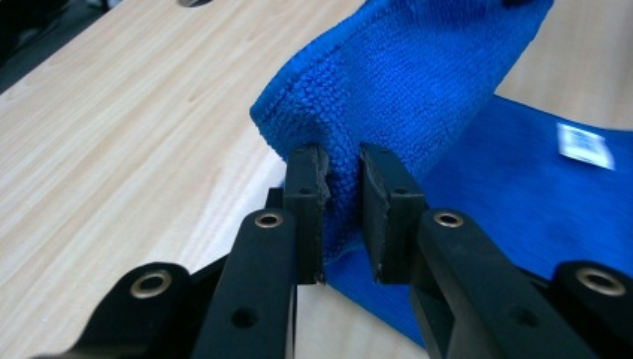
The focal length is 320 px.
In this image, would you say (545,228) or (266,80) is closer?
(545,228)

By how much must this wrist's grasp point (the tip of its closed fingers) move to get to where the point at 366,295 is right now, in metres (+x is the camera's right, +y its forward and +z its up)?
(0.014, 0.041, -0.049)

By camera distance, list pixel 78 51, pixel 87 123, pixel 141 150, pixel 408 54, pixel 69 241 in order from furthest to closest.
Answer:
pixel 78 51
pixel 87 123
pixel 141 150
pixel 69 241
pixel 408 54

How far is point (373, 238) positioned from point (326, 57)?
53 millimetres

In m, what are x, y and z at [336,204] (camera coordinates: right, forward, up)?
(0.007, 0.103, -0.008)

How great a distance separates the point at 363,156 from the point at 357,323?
0.090 meters

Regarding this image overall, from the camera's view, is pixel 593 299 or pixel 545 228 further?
pixel 545 228

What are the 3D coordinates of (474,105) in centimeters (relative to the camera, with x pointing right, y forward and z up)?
(6.4, 12.9, 2.9)

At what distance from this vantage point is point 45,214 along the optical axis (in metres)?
0.212

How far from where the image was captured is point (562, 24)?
9.17 inches

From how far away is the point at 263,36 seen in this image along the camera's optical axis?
0.906ft

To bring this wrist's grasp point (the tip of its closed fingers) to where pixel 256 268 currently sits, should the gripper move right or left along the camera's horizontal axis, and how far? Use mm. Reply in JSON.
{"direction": "left", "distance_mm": 22}

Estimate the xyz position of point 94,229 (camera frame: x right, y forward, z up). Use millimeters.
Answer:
(-138, 200, -32)

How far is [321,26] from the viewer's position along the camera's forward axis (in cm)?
27.3

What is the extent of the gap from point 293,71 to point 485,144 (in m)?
0.145

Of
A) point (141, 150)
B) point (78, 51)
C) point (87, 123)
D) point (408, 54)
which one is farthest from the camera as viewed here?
point (78, 51)

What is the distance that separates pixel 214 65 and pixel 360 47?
0.198 meters

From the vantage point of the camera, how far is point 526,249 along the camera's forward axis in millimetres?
158

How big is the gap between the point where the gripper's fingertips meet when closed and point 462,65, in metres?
0.069

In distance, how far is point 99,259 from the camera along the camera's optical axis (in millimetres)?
189

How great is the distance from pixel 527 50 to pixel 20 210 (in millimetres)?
366

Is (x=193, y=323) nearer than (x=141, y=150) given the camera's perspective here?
Yes

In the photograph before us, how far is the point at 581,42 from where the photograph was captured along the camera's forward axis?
0.221 m

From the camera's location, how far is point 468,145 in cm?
19.1

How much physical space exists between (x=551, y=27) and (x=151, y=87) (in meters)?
0.309

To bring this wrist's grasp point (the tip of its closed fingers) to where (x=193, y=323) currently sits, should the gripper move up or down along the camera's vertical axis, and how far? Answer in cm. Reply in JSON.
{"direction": "down", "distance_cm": 2.2}

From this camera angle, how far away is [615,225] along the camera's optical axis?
0.157 meters
